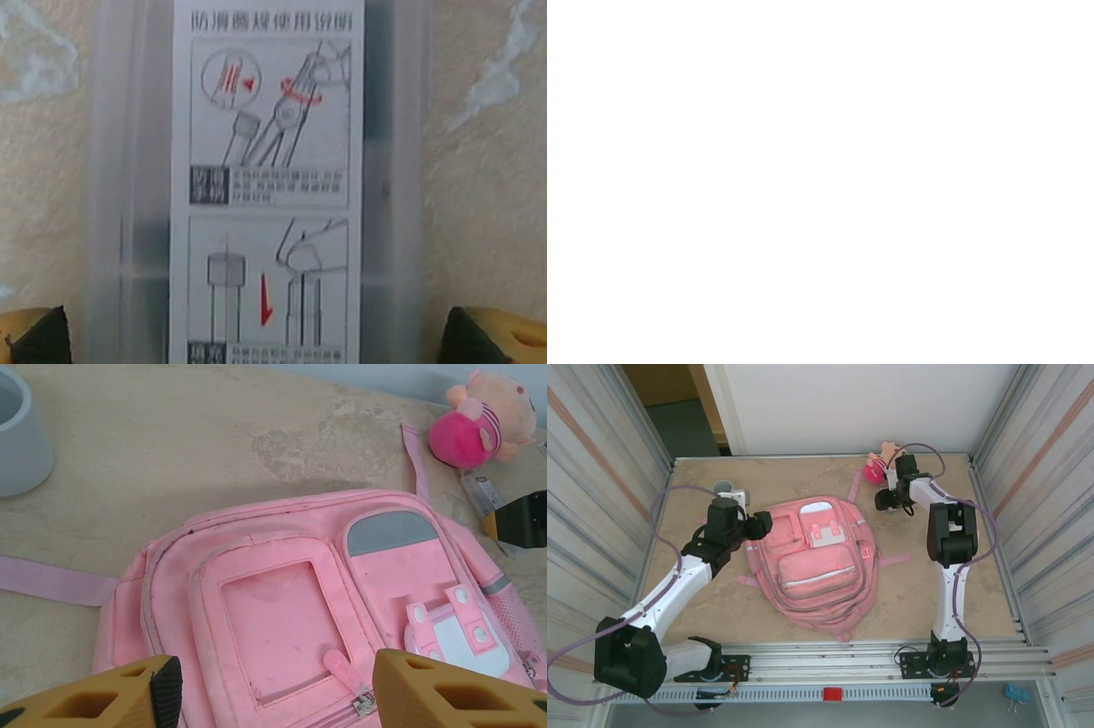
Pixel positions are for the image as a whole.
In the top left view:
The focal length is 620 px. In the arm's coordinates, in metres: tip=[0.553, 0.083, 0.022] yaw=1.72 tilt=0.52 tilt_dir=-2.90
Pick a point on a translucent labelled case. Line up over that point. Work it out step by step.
Translucent labelled case: pixel (271, 52)
Going straight down, the gripper lands at: (264, 349)
Error right in the picture ≈ 0.001 m
Error up in the picture ≈ 0.043 m
Picture right, in the arm's axes = (cos(yaw), sin(yaw)) = (cos(1.72), sin(1.72)) = (-0.149, 0.989)
Picture up, in the arm's axes = (-sin(yaw), cos(yaw)) = (-0.989, -0.149)
Move = error right × picture right + error up × picture up = 0.001 × (-0.149, 0.989) + 0.043 × (-0.989, -0.149) = (-0.043, -0.005) m
Target = tip + move = (0.553, 0.083) + (-0.043, -0.005) = (0.510, 0.078) m
Length of the move = √((-0.043)² + (-0.005)²) = 0.043 m
Lined up to begin with (within 0.02 m)? 0.043 ≥ 0.02, so no
